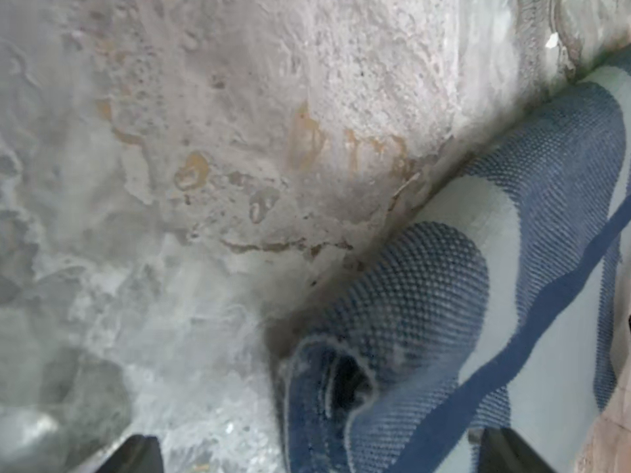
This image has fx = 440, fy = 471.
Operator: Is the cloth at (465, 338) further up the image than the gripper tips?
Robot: Yes.
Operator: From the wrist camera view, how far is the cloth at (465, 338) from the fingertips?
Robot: I estimate 55 mm.
